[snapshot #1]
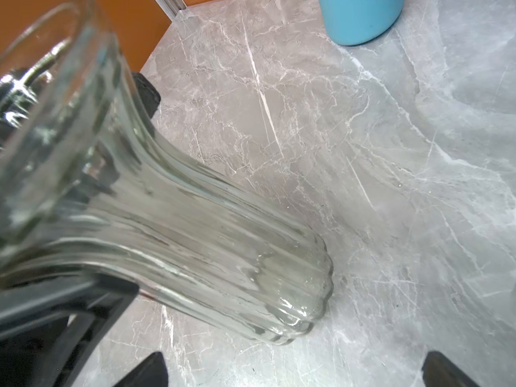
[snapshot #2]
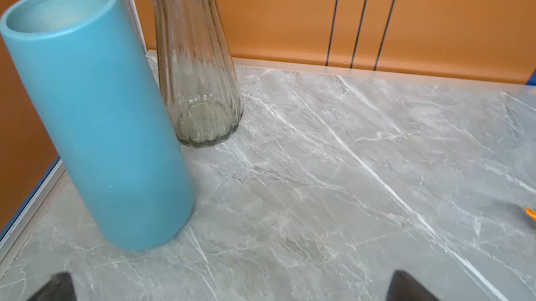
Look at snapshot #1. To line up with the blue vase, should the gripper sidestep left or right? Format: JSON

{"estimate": "right"}

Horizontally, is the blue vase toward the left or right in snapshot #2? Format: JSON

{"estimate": "left"}

